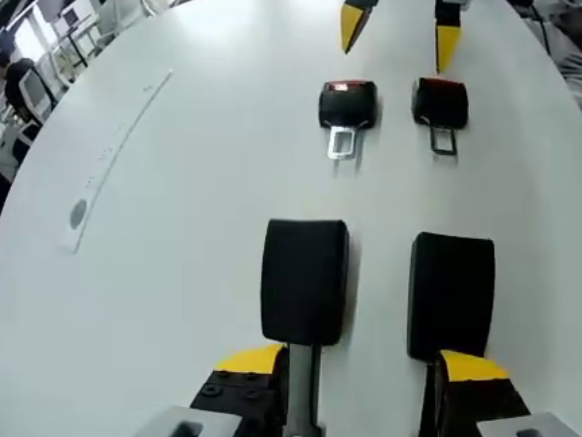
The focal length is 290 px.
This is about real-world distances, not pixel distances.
d(the point at (131, 308), the point at (411, 243)): 221 millimeters
camera proximity the point at (214, 39) vs the point at (131, 308): the point at (131, 308)
camera-to-point at (406, 143) distance: 208 millimeters
